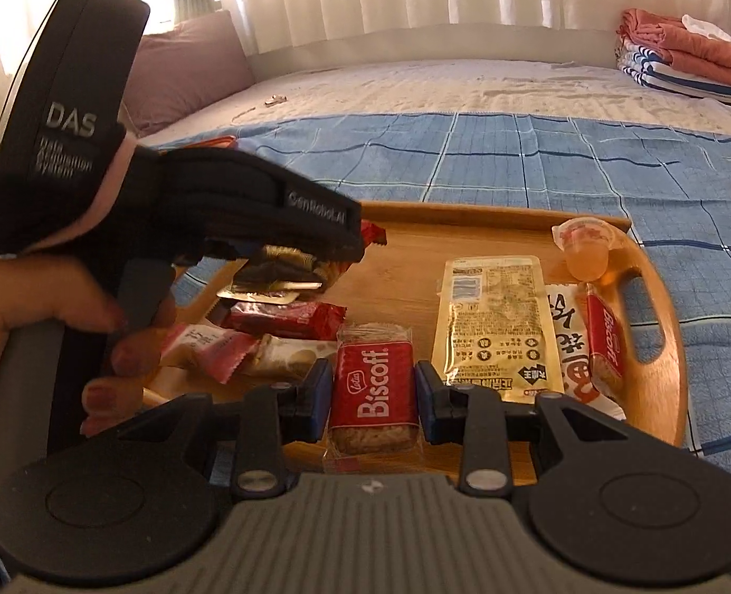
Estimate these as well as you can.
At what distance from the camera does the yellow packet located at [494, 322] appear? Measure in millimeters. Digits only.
204

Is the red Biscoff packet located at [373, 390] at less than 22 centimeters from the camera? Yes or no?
yes

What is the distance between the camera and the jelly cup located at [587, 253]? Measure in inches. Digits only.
9.9

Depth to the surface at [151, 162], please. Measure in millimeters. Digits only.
93

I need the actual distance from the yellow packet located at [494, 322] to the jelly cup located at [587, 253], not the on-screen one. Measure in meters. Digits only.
0.111

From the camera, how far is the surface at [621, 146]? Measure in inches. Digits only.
18.2

